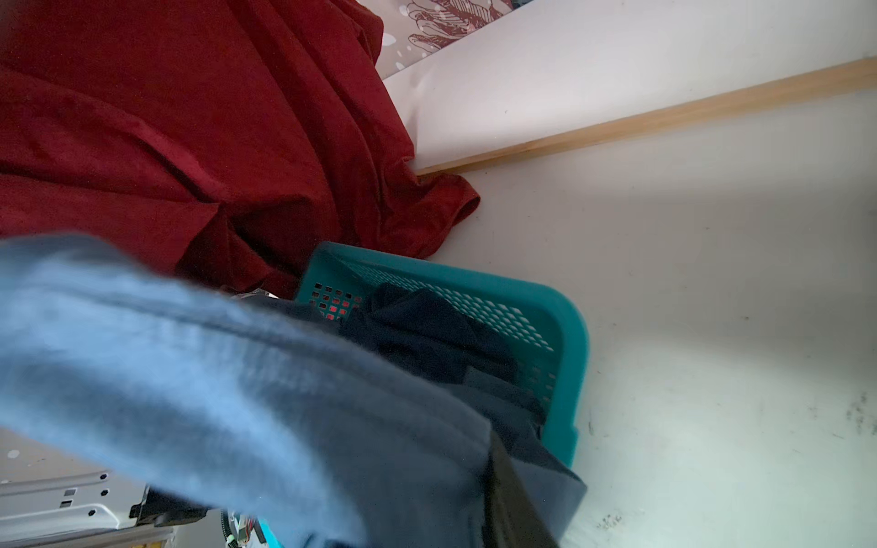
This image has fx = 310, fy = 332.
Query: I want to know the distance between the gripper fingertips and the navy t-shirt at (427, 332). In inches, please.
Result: 7.3
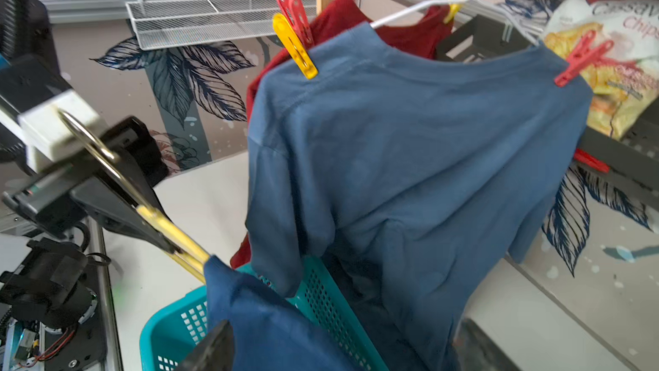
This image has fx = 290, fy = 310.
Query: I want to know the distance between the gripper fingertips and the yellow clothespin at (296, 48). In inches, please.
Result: 9.1
